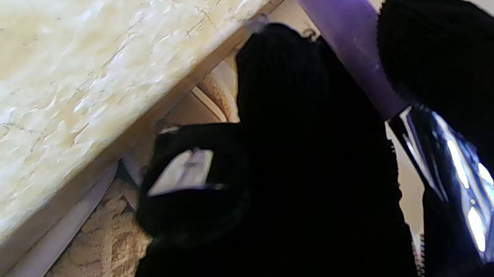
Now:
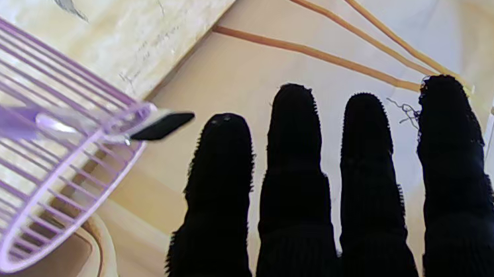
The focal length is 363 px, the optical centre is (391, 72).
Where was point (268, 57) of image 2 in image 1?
out of view
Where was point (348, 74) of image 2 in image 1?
out of view
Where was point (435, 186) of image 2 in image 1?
on the gripper
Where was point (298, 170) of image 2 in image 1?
on the gripper
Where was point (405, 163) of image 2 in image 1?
out of view
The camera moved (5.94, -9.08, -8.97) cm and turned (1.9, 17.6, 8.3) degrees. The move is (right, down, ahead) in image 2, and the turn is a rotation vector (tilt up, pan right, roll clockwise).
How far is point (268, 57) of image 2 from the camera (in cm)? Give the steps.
Match in image 1: out of view, so can't triangulate
Estimated depth: about 48.9 cm
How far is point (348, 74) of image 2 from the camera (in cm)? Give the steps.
Match in image 1: out of view, so can't triangulate
Estimated depth: about 49.8 cm
